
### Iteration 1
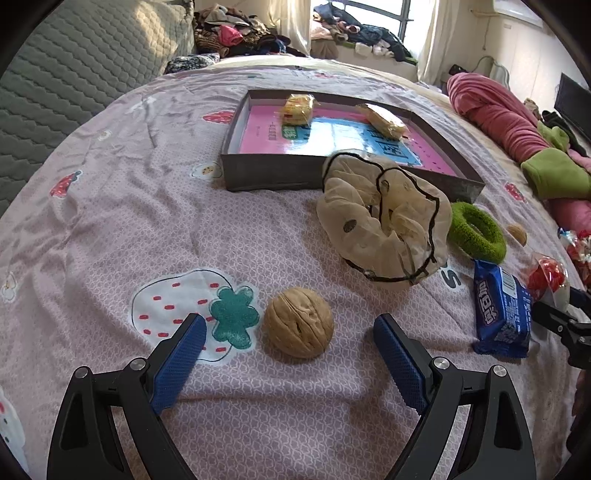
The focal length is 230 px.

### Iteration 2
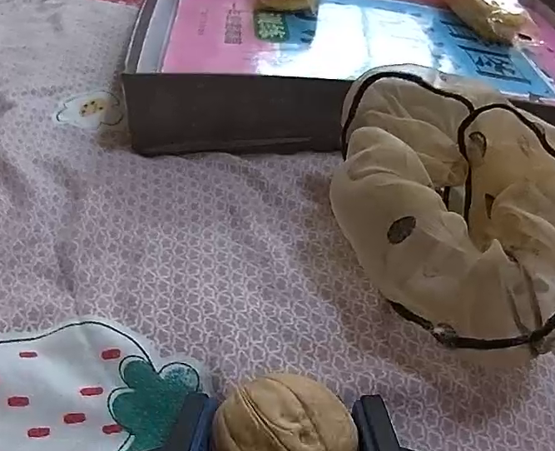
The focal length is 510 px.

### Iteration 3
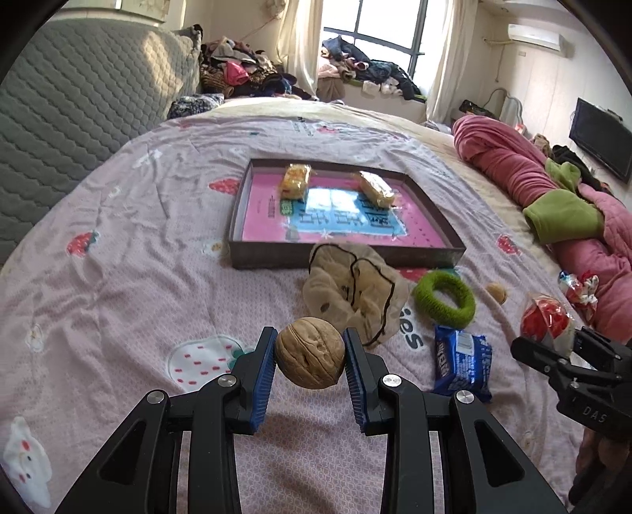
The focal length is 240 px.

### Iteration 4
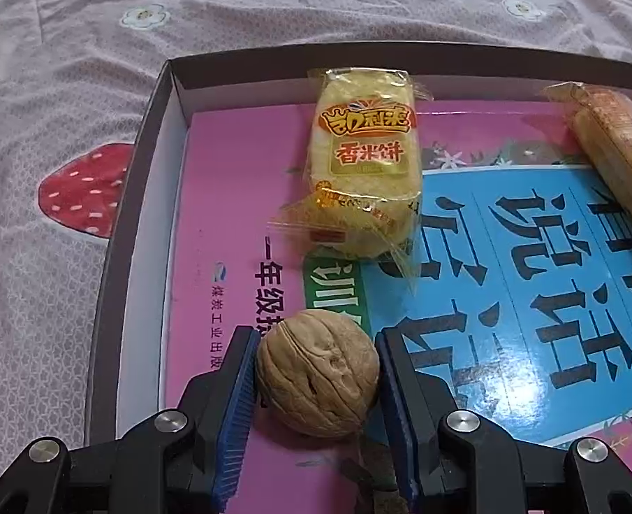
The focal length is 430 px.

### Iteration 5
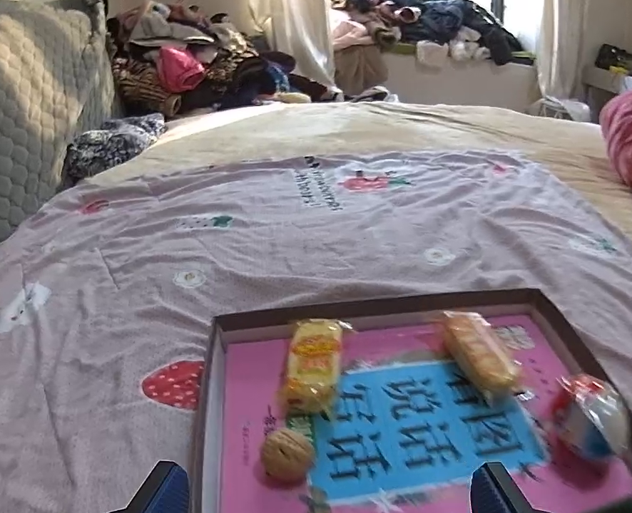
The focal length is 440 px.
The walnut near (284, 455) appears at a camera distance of 9.8 inches.
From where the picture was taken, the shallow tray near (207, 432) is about 10.9 inches away.
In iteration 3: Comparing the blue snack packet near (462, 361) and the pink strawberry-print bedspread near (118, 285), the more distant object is the pink strawberry-print bedspread.
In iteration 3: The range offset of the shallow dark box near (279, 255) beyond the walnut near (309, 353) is 6.0 inches.
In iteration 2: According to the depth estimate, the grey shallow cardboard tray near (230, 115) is 7.8 inches from the camera.
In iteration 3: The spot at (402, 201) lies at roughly 15.9 inches from the camera.
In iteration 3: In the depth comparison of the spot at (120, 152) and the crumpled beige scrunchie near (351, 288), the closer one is the crumpled beige scrunchie near (351, 288).
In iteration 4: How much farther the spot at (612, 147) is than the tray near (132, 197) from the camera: 0.8 inches.
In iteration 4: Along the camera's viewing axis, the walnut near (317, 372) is 4.0 inches out.
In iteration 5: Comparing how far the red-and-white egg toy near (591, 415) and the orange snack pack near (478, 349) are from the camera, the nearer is the red-and-white egg toy.
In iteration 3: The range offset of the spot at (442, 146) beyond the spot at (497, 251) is 23.3 inches.
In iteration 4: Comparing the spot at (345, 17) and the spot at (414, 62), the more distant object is the spot at (345, 17).
